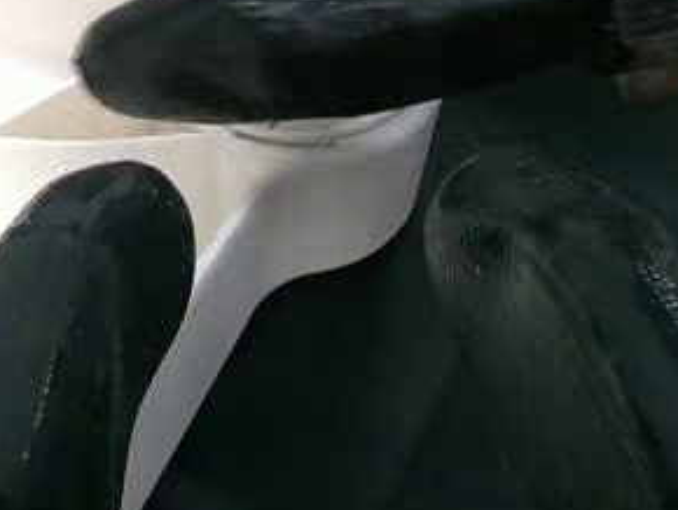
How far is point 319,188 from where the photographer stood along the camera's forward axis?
160 mm

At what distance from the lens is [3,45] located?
0.573ft

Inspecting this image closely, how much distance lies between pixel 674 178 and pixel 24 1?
0.133 meters

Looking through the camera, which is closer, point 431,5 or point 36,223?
point 36,223

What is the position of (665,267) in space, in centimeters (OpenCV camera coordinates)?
(2.3, 0.1, 7.3)

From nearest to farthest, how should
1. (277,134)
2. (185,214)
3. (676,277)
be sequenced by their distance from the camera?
(676,277)
(185,214)
(277,134)

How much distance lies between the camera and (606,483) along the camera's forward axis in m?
0.069

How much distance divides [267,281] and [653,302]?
11.0cm

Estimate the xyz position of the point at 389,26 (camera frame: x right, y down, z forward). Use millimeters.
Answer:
(6, -26, 108)

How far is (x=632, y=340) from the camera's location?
68mm

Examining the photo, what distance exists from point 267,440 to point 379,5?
0.261 feet

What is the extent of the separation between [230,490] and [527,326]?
3.38 inches

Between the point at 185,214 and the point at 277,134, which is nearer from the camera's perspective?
the point at 185,214

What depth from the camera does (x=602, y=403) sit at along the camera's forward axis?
69 millimetres

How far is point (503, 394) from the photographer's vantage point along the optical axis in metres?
0.087

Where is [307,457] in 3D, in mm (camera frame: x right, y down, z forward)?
(-6, 32, 158)

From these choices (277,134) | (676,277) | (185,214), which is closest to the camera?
(676,277)

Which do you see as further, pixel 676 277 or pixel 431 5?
pixel 431 5

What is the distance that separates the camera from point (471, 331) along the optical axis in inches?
3.78

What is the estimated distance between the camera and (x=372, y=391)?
166 mm

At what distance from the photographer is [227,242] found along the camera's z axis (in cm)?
15.0

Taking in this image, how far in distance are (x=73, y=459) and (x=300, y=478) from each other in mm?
94
